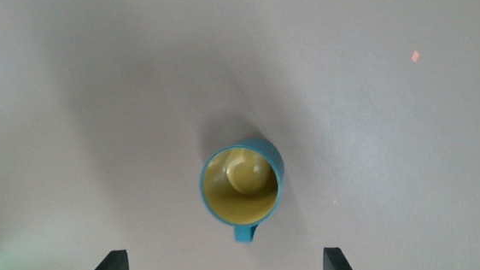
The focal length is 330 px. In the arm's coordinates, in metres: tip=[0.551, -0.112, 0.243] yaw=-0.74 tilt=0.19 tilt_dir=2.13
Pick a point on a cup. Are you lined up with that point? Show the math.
Cup: at (241, 177)
Going straight down, the gripper lands at: (273, 169)
Offset right in the picture: about -0.040 m
Offset up in the picture: about -0.010 m
Picture right, in the arm's axes = (cos(yaw), sin(yaw)) = (cos(-0.74), sin(-0.74)) = (0.738, -0.674)
Picture up, in the arm's axes = (-sin(yaw), cos(yaw)) = (0.674, 0.738)
Move = offset right * picture right + offset up * picture up = -0.040 * (0.738, -0.674) + (-0.010) * (0.674, 0.738) = (-0.036, 0.020) m
New position = tip + move = (0.551, -0.112) + (-0.036, 0.020) = (0.515, -0.092) m
Distance to move = sqrt((-0.036)^2 + 0.020^2) = 0.041 m
Lined up (within 0.02 m)? 0.041 >= 0.02, so no
